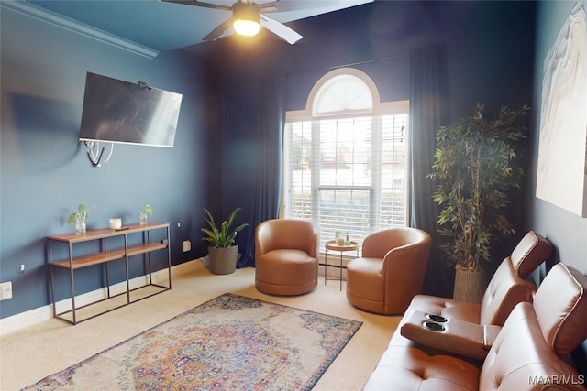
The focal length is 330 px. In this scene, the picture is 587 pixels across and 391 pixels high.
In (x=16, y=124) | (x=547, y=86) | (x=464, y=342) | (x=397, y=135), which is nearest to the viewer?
(x=464, y=342)

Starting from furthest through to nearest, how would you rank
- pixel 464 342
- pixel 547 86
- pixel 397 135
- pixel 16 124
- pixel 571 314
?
pixel 397 135 > pixel 16 124 > pixel 547 86 > pixel 464 342 > pixel 571 314

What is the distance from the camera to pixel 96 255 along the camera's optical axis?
3330mm

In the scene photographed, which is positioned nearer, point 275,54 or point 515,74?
point 515,74

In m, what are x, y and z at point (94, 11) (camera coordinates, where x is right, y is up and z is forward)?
(-1.80, 1.66, 3.02)

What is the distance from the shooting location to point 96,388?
2.10 meters

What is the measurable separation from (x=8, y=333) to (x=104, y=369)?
1.26m

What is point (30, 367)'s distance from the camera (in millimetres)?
2355

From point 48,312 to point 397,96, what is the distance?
430 centimetres

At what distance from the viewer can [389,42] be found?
3984 millimetres

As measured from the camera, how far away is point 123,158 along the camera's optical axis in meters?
3.80

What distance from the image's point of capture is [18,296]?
2.97 meters

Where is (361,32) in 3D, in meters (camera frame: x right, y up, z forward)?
(0.84, 2.01, 4.13)

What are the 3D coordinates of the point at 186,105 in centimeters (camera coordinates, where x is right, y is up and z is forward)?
(-147, 124, 462)

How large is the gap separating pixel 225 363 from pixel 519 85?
373 cm

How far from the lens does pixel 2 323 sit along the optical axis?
286 cm

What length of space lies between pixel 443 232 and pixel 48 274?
3.90 meters

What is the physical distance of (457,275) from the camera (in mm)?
3262

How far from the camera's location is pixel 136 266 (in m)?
4.04

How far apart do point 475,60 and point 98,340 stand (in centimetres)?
447

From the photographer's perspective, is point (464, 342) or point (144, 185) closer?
point (464, 342)

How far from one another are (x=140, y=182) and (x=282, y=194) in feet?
6.00

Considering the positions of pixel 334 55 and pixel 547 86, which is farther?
pixel 334 55
